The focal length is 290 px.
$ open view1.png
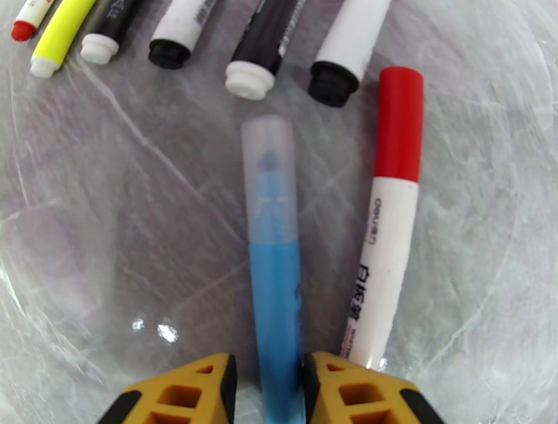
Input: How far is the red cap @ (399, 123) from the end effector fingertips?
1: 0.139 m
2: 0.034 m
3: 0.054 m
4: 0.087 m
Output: 4
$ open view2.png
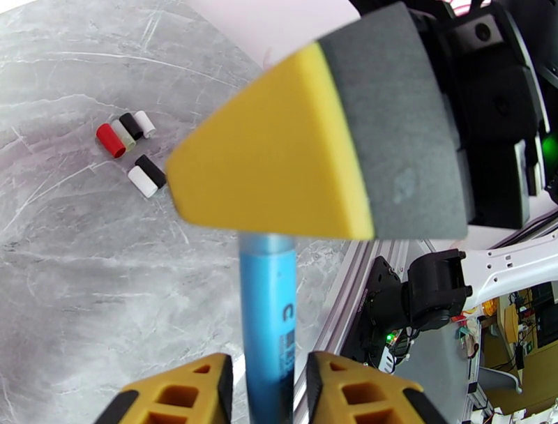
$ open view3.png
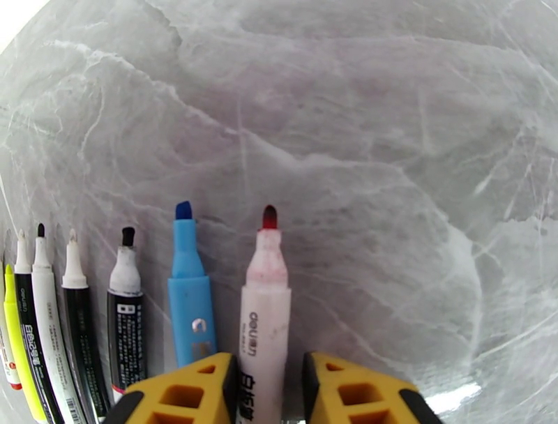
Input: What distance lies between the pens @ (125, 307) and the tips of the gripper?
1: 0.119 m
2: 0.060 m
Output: 2
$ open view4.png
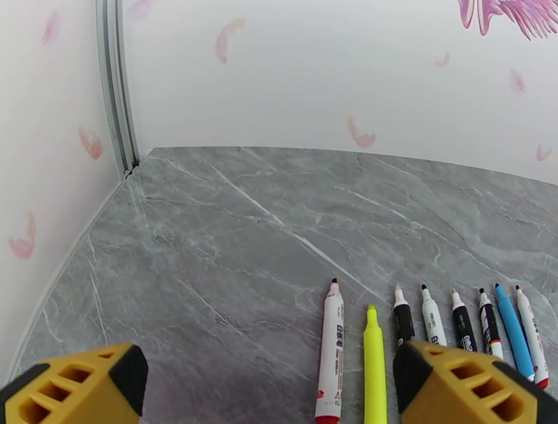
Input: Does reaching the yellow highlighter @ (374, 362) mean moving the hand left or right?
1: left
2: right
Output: 2
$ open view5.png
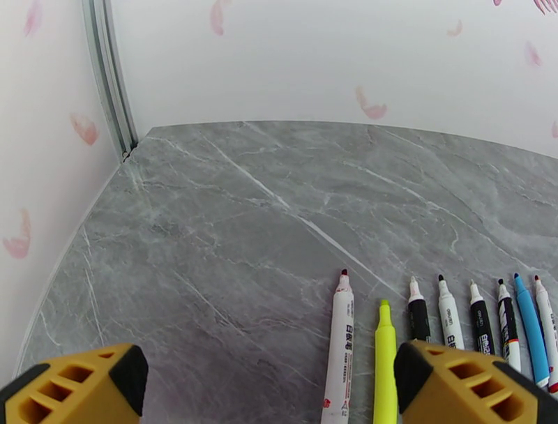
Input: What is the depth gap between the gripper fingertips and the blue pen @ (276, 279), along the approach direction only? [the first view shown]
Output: 0.008 m.
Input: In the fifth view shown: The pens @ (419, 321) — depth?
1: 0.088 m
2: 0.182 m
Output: 2
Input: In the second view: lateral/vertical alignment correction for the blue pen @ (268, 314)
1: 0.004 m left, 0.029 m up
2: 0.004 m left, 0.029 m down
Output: 1
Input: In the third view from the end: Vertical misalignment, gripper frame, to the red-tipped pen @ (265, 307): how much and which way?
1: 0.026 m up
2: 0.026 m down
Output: 1
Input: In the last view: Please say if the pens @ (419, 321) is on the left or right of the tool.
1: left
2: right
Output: 2
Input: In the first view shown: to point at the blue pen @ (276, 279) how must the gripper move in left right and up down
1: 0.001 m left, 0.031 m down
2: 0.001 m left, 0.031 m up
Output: 2
